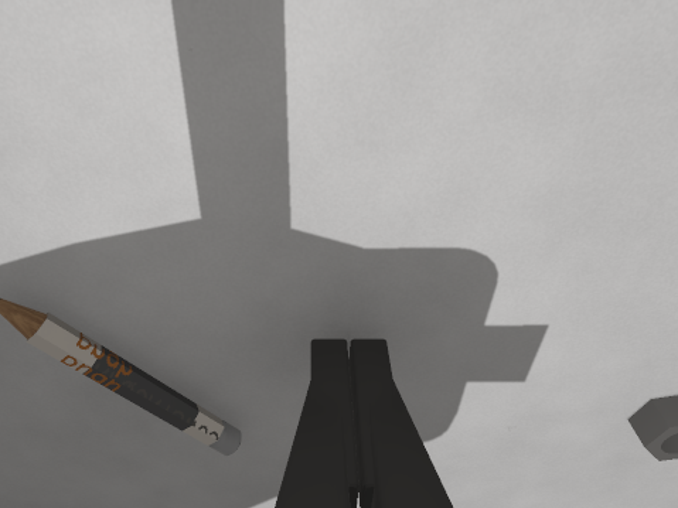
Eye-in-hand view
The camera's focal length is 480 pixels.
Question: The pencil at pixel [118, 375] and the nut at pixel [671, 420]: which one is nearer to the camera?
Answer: The pencil.

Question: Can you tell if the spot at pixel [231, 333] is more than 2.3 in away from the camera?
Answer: Yes.

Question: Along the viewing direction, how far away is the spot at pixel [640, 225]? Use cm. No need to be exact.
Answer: 12 cm.

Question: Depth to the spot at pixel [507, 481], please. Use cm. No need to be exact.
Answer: 19 cm.

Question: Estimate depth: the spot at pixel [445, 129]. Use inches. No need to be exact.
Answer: 4 in.

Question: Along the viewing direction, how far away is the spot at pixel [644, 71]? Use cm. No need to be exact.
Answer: 10 cm.

